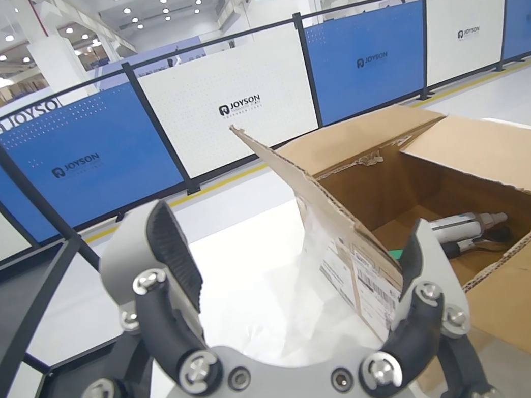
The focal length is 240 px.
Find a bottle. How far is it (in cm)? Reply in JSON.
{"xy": [469, 225], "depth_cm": 35.3}
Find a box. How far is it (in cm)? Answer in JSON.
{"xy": [362, 177], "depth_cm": 38.3}
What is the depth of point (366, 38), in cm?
240.5
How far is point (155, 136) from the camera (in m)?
2.14
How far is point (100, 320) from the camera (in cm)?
128.4
